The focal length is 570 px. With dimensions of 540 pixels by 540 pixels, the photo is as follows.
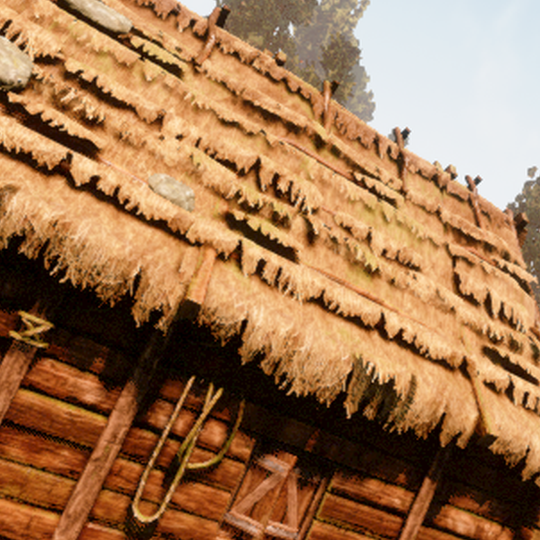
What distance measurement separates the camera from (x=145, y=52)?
8881 mm

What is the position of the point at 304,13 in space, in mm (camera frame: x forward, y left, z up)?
(66963, -4586, 28718)

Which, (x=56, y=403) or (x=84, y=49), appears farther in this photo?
(x=84, y=49)

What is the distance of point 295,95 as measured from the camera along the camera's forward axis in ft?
34.6

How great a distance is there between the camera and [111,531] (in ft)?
21.0

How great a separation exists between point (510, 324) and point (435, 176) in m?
3.64

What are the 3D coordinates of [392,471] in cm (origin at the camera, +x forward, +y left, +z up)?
(720, -164, -265)

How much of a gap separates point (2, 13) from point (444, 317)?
6.85m

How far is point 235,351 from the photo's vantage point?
672 centimetres

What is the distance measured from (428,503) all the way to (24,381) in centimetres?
509

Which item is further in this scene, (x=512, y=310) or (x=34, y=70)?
(x=512, y=310)

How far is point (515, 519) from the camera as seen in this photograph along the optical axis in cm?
770

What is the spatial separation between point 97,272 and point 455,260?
624 centimetres

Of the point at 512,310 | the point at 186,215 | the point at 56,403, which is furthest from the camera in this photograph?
the point at 512,310

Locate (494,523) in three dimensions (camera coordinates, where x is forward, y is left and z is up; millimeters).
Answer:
(7619, -3255, -3656)

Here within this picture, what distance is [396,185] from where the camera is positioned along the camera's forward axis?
33.3ft

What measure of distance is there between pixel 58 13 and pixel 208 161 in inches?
108

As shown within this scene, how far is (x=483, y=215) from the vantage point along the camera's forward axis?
37.8 ft

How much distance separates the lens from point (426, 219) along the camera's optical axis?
1023cm

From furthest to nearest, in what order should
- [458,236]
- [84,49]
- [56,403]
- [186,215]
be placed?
[458,236]
[84,49]
[186,215]
[56,403]

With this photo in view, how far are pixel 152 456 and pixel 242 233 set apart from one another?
2.79 m

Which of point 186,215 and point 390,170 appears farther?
point 390,170

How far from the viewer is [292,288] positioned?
6.90 m
